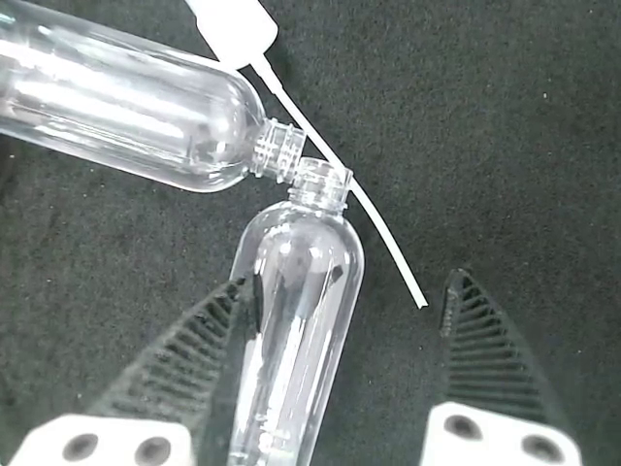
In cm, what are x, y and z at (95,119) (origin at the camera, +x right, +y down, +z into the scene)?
(-6.3, -3.3, 13.4)

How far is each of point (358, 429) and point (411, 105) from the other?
12.8 centimetres

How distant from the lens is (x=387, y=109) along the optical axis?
0.174 metres

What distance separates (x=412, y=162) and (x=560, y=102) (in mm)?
64

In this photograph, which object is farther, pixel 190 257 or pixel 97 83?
pixel 190 257

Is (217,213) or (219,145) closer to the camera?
(219,145)

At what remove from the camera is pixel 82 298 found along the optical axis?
168 millimetres

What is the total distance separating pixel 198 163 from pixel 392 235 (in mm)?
79

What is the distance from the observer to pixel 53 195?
0.552ft

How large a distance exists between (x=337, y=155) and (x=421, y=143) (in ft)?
0.111

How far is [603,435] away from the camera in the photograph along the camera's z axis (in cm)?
17.2

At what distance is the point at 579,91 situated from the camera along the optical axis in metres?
0.176

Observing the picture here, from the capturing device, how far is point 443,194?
0.174m

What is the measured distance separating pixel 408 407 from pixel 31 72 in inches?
6.79

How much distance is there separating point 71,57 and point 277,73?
2.88 inches

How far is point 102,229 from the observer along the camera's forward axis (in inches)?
6.64

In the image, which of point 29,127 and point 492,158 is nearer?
point 29,127

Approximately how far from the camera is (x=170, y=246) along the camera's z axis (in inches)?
6.67

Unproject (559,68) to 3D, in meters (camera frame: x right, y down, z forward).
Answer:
(0.102, -0.063, 0.176)

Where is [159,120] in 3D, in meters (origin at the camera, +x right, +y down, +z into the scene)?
(-0.044, -0.033, 0.135)

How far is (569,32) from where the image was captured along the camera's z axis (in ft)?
0.577
